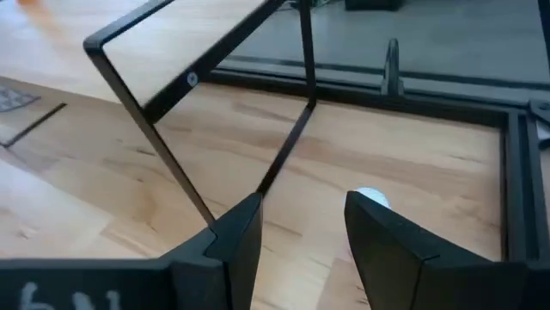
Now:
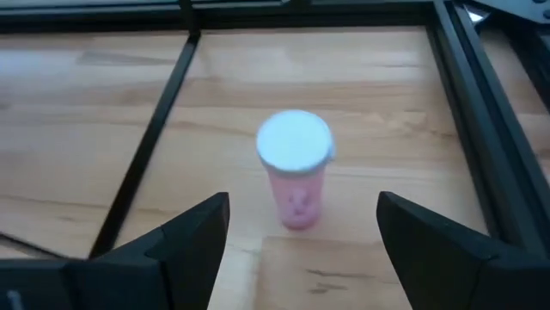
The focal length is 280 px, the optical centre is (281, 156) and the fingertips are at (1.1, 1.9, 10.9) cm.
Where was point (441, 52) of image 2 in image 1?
[504, 156]
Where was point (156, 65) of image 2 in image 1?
[282, 121]
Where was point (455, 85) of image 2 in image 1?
[507, 186]
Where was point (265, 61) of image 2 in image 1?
[360, 133]
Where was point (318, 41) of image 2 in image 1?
[404, 125]
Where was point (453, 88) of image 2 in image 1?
[505, 187]
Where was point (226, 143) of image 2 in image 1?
[321, 189]
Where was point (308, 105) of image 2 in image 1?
[385, 175]
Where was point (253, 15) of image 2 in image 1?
[358, 96]
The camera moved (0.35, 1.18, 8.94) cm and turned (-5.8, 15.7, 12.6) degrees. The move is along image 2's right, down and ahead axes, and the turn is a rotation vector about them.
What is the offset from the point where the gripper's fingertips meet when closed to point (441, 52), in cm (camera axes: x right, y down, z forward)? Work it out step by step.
Match in image 1: (504, 156)
Lens distortion: small
With the camera's turn undone = (504, 156) rotated by (5.8, -15.7, -12.6) degrees = (394, 95)
Shift in x = 394 - 441 = -47 px
Pixels from centre = 394 - 281 = 113 px
Depth = (focal length * move right - pixels from centre * move ahead) / shift = (280 * 0.35 - 113 * 8.94) / (-47) = (98 - 1010.22) / (-47) = -912.22 / (-47) = 19.4 cm
Right of the camera = (x - centre x) * depth / focal length = (441 - 281) * 19.4 / 280 = 11.1 cm
Down from the camera = (y - centre y) * depth / focal length = (52 - 156) * 19.4 / 280 = -7.2 cm
Offset = (right, down, depth) - fingertips = (11.1, -7.2, 19.4) - (1.1, 1.9, 10.9) = (10.0, -9.1, 8.5) cm
Between the fingers? no
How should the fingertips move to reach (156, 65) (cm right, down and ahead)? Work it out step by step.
Match in image 1: (282, 121)
Lens distortion: small
With the camera's turn undone = (282, 121) rotated by (5.8, -15.7, -12.6) degrees = (192, 99)
Shift in x = 192 - 156 = 36 px
Pixels from centre = 192 - 281 = -89 px
Depth = (focal length * move right - pixels from centre * move ahead) / shift = (280 * 0.35 - (-89) * 8.94) / 36 = (98 - (-795.66)) / 36 = 893.66 / 36 = 24.8 cm
Right of the camera = (x - centre x) * depth / focal length = (156 - 281) * 24.8 / 280 = -11.1 cm
Down from the camera = (y - centre y) * depth / focal length = (65 - 156) * 24.8 / 280 = -8.1 cm
Offset = (right, down, depth) - fingertips = (-11.1, -8.1, 24.8) - (1.1, 1.9, 10.9) = (-12.2, -10.0, 13.9) cm
Between the fingers? no
